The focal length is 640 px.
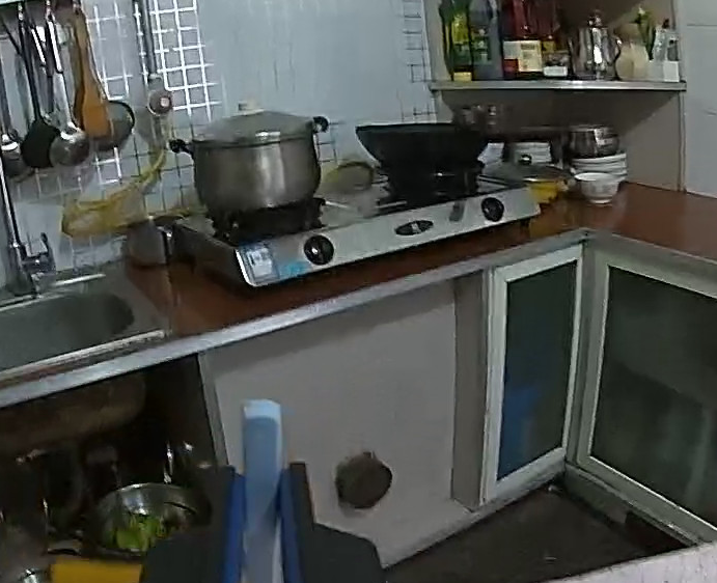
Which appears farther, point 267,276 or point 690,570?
point 267,276

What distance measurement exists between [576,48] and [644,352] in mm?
835

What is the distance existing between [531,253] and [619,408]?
0.47 m

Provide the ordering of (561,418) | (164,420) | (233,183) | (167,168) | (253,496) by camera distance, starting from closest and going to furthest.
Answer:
1. (253,496)
2. (233,183)
3. (164,420)
4. (167,168)
5. (561,418)

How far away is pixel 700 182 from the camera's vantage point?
1.66m

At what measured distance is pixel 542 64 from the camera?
5.335 ft

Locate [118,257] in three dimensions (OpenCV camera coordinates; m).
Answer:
(-0.543, -0.080, 1.385)

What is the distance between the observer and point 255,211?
119.1cm

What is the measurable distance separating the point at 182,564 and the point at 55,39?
52.46 inches

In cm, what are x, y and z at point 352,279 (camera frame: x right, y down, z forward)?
(-1.1, -2.1, 111.8)

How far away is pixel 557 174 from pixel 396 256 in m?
0.62

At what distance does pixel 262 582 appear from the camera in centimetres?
11.1

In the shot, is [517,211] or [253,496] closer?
[253,496]

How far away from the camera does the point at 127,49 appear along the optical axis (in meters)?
1.29

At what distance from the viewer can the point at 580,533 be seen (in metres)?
1.46

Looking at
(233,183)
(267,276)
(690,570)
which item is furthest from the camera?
(233,183)

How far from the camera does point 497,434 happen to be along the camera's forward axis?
139.7 cm

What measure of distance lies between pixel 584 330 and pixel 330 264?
692 millimetres

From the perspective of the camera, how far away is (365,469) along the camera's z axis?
1276 millimetres

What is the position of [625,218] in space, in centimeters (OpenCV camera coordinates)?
(65.1, -17.8, 145.0)

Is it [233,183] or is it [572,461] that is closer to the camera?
[233,183]

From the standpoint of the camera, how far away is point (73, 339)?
0.97 metres

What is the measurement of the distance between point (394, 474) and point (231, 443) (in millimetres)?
446
